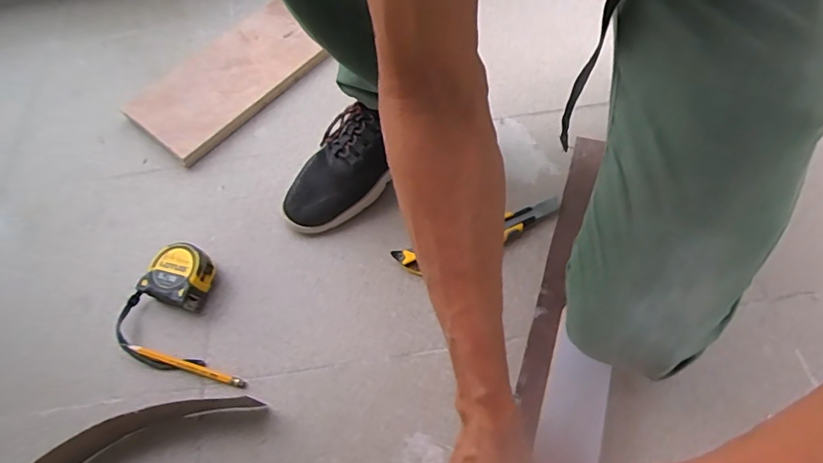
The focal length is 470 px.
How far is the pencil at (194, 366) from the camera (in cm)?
49.8
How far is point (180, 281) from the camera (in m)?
0.52
